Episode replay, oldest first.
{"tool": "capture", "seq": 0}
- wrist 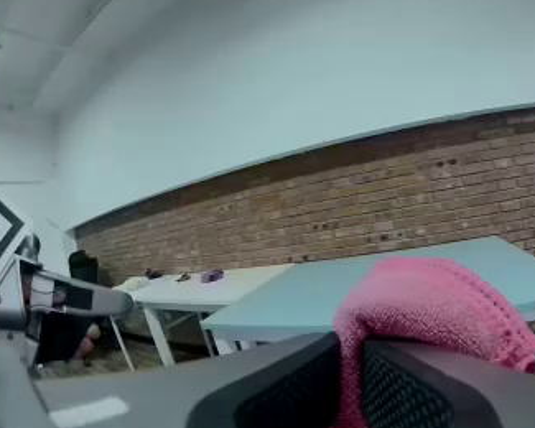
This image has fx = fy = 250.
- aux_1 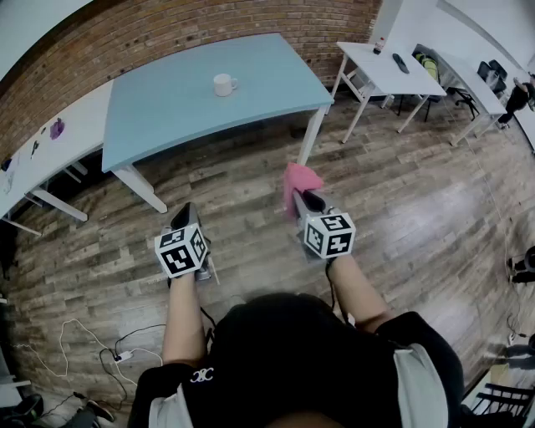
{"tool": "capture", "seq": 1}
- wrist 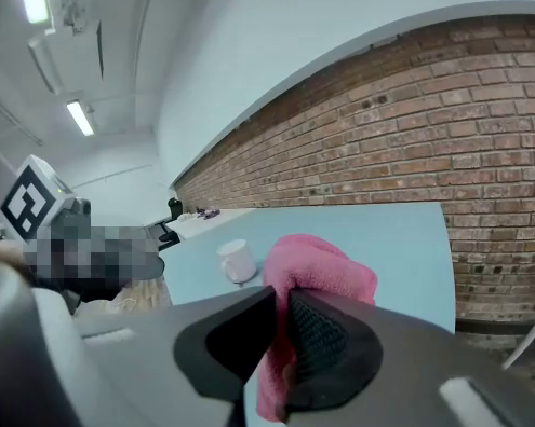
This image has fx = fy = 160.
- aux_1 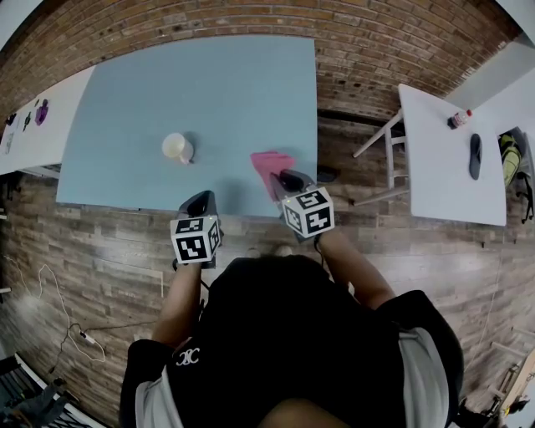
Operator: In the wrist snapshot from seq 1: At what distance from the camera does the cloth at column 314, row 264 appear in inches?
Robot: Roughly 3.8 inches from the viewpoint.
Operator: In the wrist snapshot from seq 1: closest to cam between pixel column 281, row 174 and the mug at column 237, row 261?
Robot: The mug at column 237, row 261 is closer to the camera.
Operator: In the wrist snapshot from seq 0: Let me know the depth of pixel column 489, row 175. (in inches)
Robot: 36.1 inches from the camera.
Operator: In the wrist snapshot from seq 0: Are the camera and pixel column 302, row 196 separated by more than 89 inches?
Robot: no
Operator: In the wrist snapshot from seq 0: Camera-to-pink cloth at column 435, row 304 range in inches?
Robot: It's about 3.0 inches away.
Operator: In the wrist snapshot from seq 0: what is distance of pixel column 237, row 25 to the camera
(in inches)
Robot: The depth is 61.3 inches.
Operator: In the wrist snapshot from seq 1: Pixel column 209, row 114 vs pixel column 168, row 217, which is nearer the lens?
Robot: Pixel column 209, row 114 sits closer.
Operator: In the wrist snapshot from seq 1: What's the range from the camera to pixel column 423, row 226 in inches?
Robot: Depth: 13.9 inches.
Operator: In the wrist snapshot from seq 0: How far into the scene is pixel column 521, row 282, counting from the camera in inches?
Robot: Looks like 16.9 inches.
